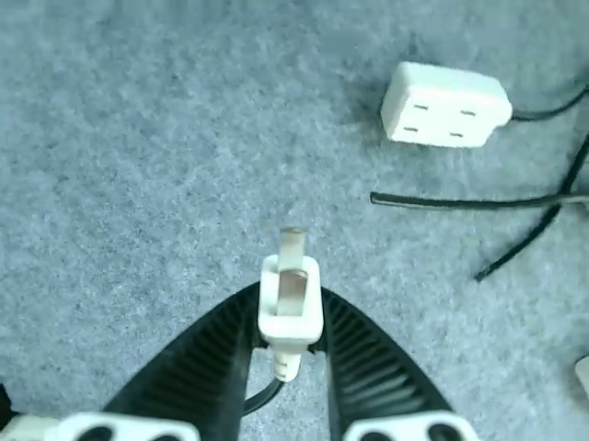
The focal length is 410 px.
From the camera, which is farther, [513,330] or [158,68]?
[513,330]

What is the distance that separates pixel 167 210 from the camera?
198 millimetres

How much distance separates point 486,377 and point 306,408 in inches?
4.19

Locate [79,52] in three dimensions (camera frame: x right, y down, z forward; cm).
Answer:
(-9.6, -7.2, 17.8)

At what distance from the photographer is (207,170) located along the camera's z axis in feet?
0.640

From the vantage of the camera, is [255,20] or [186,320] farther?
[186,320]

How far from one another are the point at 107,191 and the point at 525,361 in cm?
24.6

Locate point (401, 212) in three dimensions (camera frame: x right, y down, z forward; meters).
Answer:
(0.050, -0.004, 0.212)

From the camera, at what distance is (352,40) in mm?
189

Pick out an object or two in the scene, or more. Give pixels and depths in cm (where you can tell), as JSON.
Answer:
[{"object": "grey carpet", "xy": [139, 139], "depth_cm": 18.8}, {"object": "black cord", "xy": [460, 199]}]

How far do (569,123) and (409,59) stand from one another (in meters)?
0.091

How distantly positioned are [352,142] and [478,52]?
0.238 feet

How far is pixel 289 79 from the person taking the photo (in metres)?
0.190

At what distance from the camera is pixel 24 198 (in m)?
0.189

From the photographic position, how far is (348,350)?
0.099m

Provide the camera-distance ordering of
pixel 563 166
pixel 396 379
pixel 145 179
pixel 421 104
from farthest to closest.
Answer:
pixel 563 166 → pixel 145 179 → pixel 421 104 → pixel 396 379

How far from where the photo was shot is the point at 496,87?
0.180 meters

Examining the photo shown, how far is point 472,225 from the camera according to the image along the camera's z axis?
219 mm
